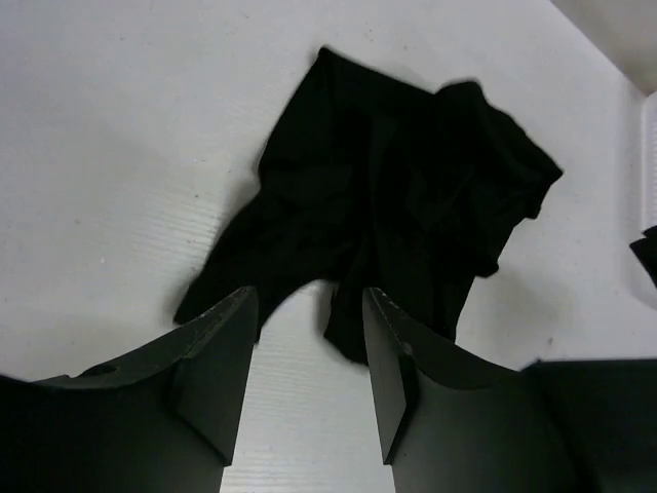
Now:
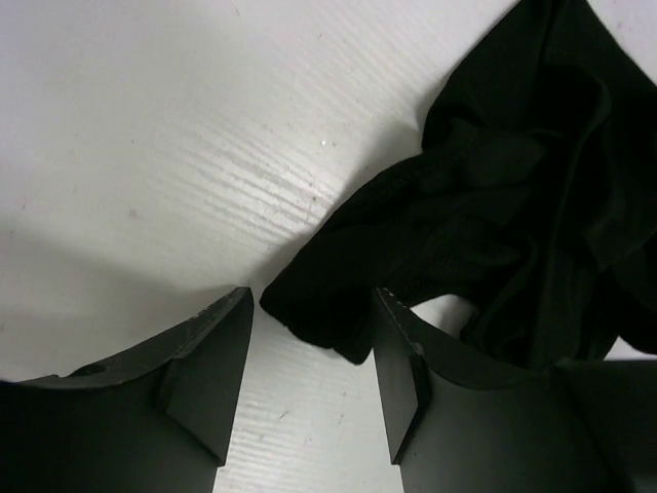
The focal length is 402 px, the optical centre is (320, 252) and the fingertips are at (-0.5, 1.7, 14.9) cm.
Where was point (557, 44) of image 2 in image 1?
[342, 92]
